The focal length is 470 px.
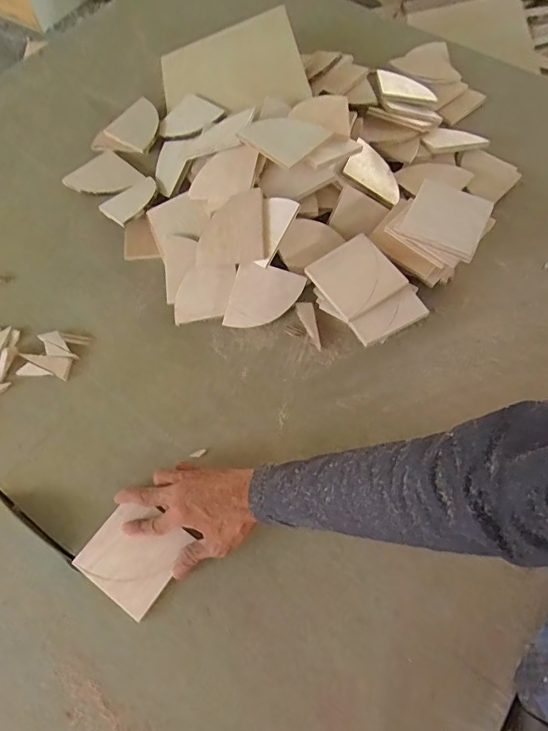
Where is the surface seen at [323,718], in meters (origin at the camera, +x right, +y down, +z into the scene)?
(0.050, 0.355, 0.476)

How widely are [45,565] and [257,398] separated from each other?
0.312 m

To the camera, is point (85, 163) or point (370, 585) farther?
point (85, 163)

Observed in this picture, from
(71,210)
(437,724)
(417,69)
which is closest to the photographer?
(437,724)

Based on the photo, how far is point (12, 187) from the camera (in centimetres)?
78.3

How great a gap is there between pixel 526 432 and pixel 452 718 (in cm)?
33.4

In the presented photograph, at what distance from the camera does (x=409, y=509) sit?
1.268 feet

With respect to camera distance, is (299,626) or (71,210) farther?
(71,210)

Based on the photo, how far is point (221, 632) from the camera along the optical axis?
510 millimetres

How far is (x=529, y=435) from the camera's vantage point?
0.329 meters

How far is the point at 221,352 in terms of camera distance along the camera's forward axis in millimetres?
655

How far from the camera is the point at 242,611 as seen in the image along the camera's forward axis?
518 millimetres

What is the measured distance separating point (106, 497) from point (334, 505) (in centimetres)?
29.5

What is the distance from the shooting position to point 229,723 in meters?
0.475

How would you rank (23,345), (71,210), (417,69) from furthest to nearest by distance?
(417,69), (71,210), (23,345)

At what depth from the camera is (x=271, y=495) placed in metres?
0.470

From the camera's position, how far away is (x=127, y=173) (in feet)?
2.550

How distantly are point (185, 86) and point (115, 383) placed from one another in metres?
0.543

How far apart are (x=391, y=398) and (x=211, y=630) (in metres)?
0.348

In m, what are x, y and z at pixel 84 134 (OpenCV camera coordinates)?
(-0.336, -0.410, 0.840)

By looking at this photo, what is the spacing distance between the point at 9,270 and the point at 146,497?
422 millimetres

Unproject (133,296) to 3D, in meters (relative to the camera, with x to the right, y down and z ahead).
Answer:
(-0.204, -0.101, 0.689)

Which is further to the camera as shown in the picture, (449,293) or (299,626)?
(449,293)
